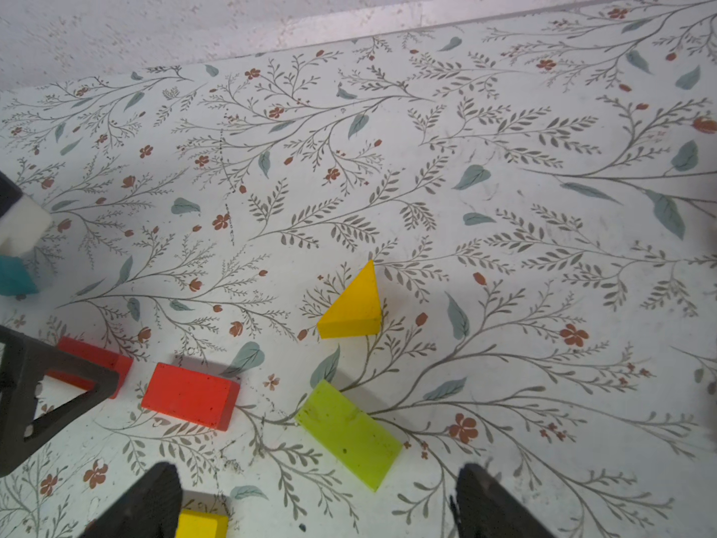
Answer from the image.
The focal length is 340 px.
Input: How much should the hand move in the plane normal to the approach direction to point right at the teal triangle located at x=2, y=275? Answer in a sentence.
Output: In the tool frame, pointing the fingers straight at the teal triangle located at x=2, y=275 calls for a shift of 27.2 cm left and 2.7 cm down.
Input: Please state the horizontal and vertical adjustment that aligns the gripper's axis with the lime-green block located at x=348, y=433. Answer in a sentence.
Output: Move the gripper 1.7 cm right and 7.0 cm down.
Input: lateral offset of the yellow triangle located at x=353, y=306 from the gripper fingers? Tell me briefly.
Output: Something like 2.2 cm right.
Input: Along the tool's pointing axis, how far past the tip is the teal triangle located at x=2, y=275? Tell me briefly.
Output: 19.8 cm along the approach axis.
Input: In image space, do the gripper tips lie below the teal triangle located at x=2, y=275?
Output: Yes.
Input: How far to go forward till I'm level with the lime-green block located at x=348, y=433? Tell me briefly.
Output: 8.1 cm forward.
